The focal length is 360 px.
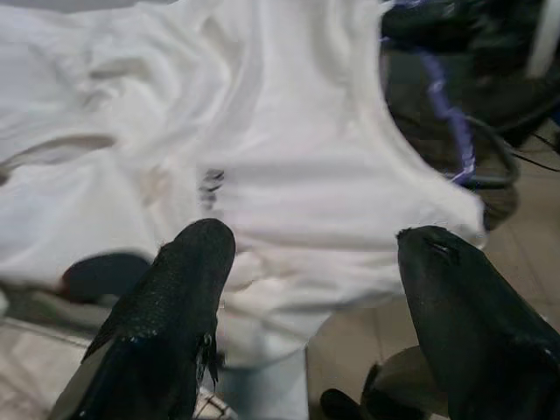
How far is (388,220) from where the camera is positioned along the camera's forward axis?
218mm

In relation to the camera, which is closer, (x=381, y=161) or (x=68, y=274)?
(x=68, y=274)

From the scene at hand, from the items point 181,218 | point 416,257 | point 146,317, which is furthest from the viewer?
point 181,218

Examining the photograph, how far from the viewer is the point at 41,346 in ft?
0.482

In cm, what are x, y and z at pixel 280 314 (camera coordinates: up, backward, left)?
(-5.5, -18.9, 0.1)

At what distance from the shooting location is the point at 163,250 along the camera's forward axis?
0.272ft

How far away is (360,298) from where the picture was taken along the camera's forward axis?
0.648ft

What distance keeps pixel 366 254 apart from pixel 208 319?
0.145 metres

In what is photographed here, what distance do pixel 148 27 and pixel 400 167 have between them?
0.294 meters

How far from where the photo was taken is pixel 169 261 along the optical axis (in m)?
0.076

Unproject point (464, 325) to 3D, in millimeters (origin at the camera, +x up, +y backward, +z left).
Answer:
(-22, -68, -35)

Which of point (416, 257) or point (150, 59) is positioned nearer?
point (416, 257)

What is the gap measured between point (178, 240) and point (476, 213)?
21.0 cm

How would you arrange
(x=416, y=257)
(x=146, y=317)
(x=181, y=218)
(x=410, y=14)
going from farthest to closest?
(x=410, y=14)
(x=181, y=218)
(x=416, y=257)
(x=146, y=317)

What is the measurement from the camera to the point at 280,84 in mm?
296

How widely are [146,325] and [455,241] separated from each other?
0.069 m

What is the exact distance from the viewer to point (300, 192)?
0.228 m

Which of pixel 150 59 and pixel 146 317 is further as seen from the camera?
pixel 150 59

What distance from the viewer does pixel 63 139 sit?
0.721 feet

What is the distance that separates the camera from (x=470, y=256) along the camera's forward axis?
0.255ft

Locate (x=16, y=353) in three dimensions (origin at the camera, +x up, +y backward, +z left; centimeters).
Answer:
(-5.6, -14.0, 10.4)

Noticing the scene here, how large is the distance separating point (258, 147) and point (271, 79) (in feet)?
0.277

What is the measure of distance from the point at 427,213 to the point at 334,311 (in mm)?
89
